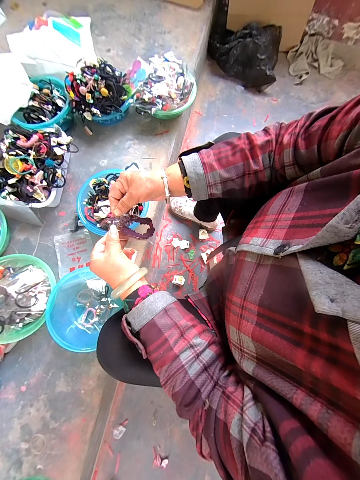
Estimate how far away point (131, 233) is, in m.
0.336
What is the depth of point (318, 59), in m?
1.002
